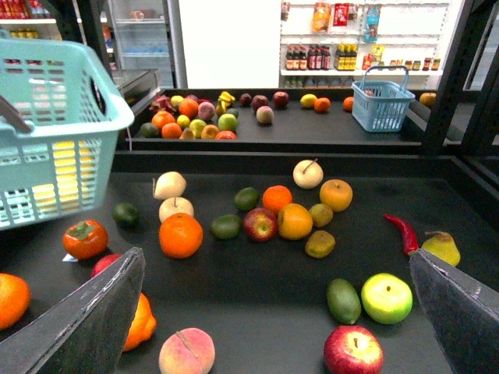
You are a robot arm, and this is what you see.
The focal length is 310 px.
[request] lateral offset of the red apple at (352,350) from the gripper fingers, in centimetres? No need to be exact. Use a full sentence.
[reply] To line the gripper up with the red apple at (352,350), it needs to move 14 centimetres to the right.
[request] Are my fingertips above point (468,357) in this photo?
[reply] Yes.
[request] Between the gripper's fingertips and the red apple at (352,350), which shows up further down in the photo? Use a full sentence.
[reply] The red apple at (352,350) is further down in the photo.
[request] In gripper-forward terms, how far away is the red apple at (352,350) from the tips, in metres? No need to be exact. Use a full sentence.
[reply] In the pointing direction, the distance still to close between the jaws and the red apple at (352,350) is 0.20 metres.
